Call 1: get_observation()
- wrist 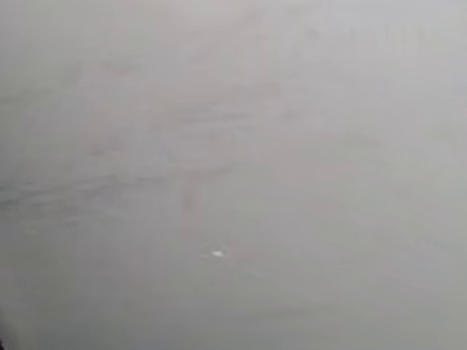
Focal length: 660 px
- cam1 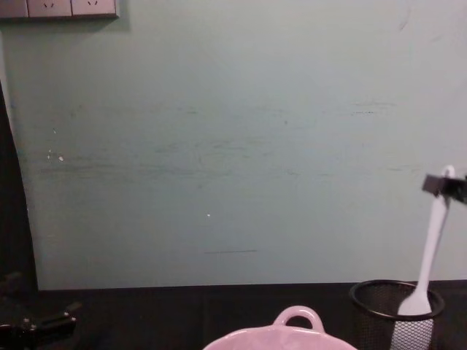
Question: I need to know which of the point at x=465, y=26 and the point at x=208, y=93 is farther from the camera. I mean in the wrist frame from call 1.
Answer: That's the point at x=208, y=93.

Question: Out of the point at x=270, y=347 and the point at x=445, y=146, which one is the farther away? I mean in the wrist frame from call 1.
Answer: It's the point at x=270, y=347.

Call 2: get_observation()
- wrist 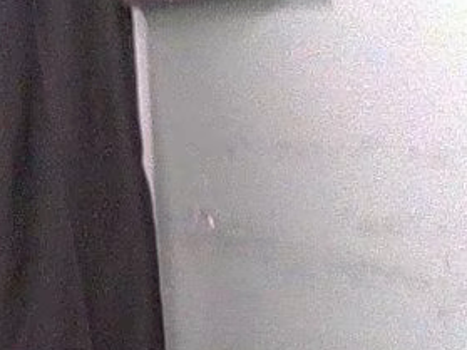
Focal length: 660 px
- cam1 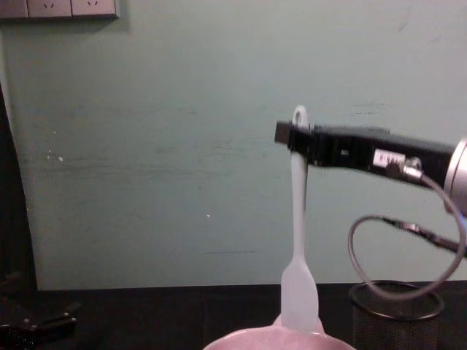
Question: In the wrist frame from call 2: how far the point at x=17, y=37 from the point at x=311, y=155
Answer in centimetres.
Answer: Estimated: 40.7 centimetres.

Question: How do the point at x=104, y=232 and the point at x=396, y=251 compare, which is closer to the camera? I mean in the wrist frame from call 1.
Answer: The point at x=396, y=251 sits closer.

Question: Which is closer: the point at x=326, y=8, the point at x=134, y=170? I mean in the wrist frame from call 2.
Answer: The closer one is the point at x=326, y=8.

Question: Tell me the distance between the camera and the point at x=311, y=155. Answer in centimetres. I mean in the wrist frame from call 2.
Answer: It's 81.8 centimetres away.

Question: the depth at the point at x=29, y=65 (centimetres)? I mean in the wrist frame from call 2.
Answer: Close to 85.9 centimetres.

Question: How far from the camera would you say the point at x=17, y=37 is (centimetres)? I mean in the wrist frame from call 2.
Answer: The camera is 84.5 centimetres from the point at x=17, y=37.

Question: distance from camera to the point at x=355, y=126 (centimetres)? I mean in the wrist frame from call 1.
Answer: About 67.8 centimetres.

